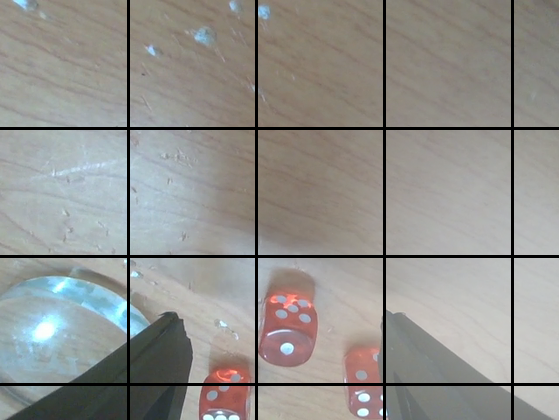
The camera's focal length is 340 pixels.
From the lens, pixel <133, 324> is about 11 cm away.
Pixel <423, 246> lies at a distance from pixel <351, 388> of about 5 cm.
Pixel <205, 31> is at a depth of 8 cm.
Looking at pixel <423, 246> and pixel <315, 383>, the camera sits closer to pixel <423, 246>.
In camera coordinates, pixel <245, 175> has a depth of 9 cm.
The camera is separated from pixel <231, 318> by 11 cm.
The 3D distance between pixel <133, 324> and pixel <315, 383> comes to 7 cm.
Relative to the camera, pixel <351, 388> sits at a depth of 11 cm.
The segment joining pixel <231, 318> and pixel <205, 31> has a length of 9 cm.
